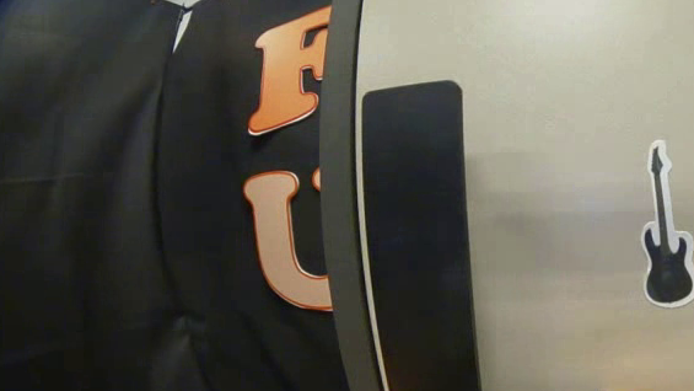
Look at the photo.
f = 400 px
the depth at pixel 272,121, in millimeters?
It's roughly 815 millimeters from the lens.
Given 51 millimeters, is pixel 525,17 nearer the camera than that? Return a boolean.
false
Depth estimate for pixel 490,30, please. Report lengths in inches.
5.1 inches from the camera.
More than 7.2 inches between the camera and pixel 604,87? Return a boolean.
false
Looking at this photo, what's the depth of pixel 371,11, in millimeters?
151 millimeters or so.
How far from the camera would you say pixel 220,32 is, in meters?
It's 0.959 meters away.
